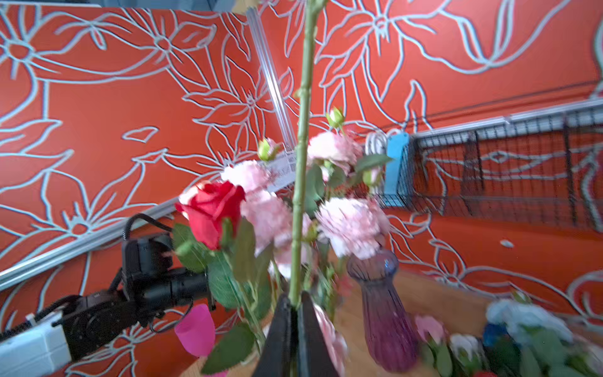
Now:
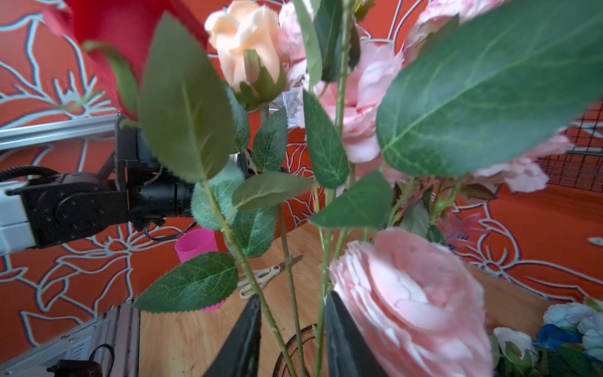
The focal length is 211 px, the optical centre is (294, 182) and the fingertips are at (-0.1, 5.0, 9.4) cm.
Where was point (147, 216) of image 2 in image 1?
[150, 313]
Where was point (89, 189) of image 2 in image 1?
[107, 306]
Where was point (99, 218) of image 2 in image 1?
[116, 325]
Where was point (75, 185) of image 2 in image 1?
[98, 305]
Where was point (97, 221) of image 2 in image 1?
[114, 329]
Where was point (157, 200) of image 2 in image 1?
[157, 298]
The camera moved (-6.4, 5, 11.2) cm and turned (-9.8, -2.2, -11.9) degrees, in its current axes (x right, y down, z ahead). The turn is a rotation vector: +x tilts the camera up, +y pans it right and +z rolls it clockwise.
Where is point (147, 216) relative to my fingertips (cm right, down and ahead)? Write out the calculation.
Match in image 1: (150, 313)
Lens distortion: small, but non-square pixels can throw off triangulation
Estimated depth ≈ 27.4 cm
Right of the camera ≈ -19.1 cm
Down from the camera ≈ 4.2 cm
Offset = (right, down, depth) − fingertips = (-19.1, 4.2, 27.4) − (-0.1, 5.0, 9.4) = (-19.0, -0.8, 18.0) cm
If I closed now, would that point be between the fingertips? no
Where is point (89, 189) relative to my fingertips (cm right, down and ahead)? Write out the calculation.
Match in image 1: (107, 306)
Lens distortion: small, but non-square pixels can throw off triangulation
Estimated depth ≈ 22.6 cm
Right of the camera = (x − centre x) × depth ÷ focal length = (89 − 294) × 22.6 ÷ 211 = -22.0 cm
Down from the camera = (y − centre y) × depth ÷ focal length = (189 − 182) × 22.6 ÷ 211 = 0.7 cm
Offset = (right, down, depth) − fingertips = (-22.0, 0.7, 22.6) − (-0.1, 5.0, 9.4) = (-21.9, -4.3, 13.2) cm
If I closed now, would that point be between the fingertips? no
